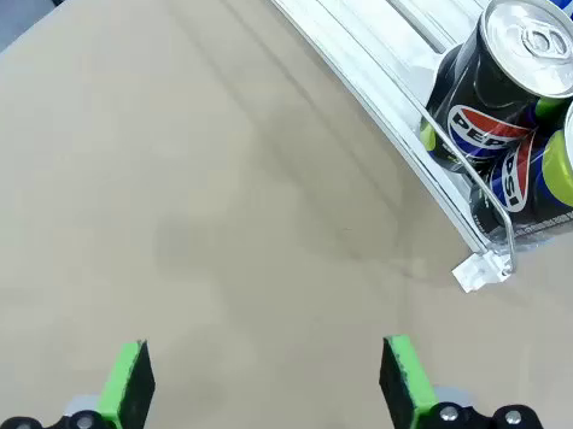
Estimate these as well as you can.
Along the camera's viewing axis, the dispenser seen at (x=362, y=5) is 0.284 m out.
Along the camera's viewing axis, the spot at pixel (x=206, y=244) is 0.268 m out.
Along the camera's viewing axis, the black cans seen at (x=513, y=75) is 0.142 m out.
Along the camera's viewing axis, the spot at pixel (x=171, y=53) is 0.294 m out.
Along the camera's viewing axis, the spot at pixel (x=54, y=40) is 0.307 m out.
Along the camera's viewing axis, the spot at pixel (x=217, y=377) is 0.253 m out.
